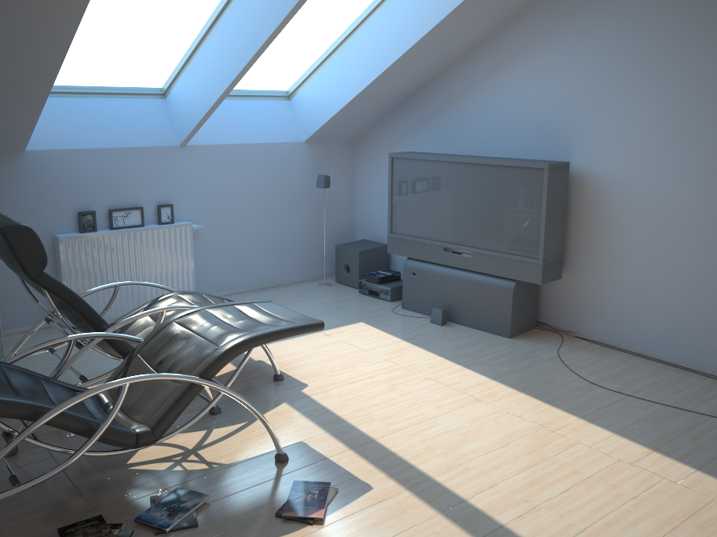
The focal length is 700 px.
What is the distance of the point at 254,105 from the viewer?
708cm

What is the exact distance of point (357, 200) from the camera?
25.6 ft

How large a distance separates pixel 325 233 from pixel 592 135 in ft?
10.5

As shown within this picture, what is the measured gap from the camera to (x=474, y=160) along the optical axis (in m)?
5.77

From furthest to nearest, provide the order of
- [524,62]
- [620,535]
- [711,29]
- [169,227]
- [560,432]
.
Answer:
[169,227] > [524,62] > [711,29] > [560,432] > [620,535]

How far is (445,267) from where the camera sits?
20.3ft

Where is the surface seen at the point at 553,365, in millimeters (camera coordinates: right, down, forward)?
(1439, 716, 5146)

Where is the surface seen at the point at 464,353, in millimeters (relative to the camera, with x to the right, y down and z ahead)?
(820, 658, 5386)

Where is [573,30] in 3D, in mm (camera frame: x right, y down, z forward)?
(1679, -1860, 5404)

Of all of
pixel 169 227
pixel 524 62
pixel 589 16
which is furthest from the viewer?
pixel 169 227

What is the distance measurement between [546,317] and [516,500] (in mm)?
2842

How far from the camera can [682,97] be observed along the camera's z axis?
15.8ft

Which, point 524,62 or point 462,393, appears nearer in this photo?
point 462,393

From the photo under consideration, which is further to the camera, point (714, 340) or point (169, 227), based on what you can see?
point (169, 227)

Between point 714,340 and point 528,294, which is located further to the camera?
point 528,294

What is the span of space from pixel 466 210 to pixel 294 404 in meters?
2.41

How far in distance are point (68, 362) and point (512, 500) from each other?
2502 mm

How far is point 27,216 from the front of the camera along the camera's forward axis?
571 centimetres

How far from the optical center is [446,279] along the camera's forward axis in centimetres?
615

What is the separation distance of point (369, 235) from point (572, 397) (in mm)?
3620

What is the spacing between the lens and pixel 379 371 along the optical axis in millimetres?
5013

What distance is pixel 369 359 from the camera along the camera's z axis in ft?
17.2

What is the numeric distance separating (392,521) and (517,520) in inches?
22.7
